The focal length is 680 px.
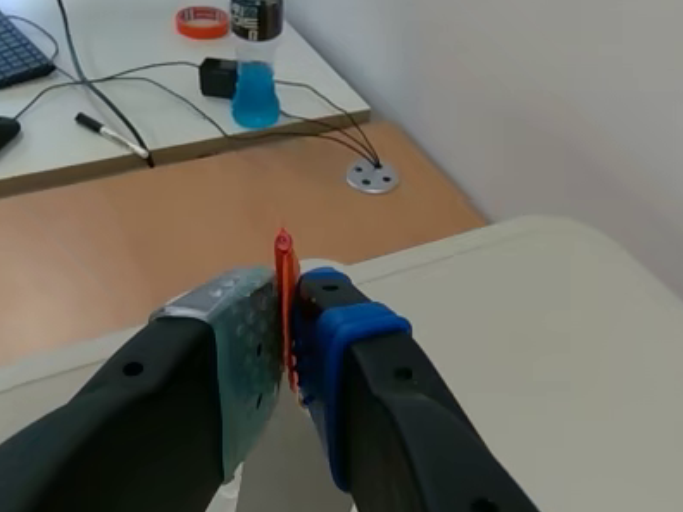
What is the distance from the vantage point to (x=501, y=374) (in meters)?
0.41

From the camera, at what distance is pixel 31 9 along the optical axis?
118.4 cm

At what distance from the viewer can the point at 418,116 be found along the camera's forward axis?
976 mm

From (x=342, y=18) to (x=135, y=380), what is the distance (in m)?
1.08

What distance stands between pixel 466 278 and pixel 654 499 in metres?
0.18

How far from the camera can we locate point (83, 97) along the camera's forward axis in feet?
3.26

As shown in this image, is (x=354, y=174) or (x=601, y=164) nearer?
(x=601, y=164)

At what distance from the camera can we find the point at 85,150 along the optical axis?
0.90 meters

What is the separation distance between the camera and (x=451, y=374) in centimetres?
41.1

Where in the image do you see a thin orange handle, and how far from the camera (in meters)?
(287, 281), 0.126 meters

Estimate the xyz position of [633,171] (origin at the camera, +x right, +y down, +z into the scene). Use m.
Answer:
(0.287, -0.083, 0.659)

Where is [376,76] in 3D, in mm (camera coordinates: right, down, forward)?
(54, -275, 1046)

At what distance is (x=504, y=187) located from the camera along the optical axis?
846 mm

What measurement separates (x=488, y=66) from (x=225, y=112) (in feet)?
1.29

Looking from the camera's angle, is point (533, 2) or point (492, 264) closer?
point (492, 264)

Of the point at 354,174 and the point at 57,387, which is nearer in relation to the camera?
the point at 57,387

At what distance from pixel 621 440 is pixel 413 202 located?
54.3cm

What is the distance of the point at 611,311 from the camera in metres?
0.46
